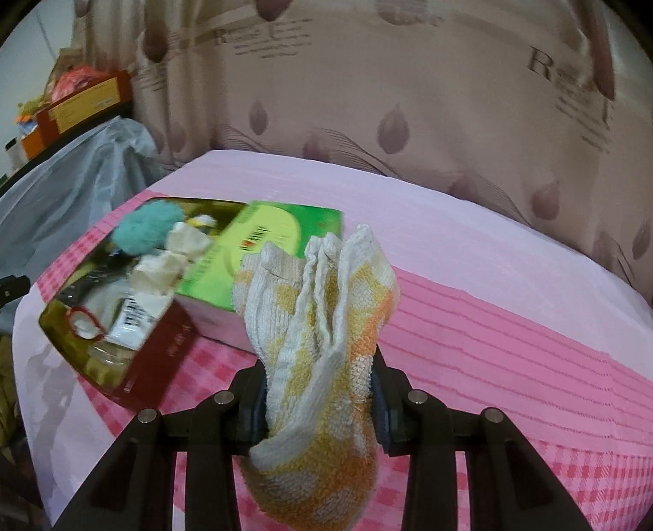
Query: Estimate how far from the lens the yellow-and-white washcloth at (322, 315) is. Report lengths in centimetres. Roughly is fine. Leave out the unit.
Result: 10
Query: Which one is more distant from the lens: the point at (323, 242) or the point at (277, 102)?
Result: point at (277, 102)
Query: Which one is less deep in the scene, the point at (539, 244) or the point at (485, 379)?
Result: point at (485, 379)
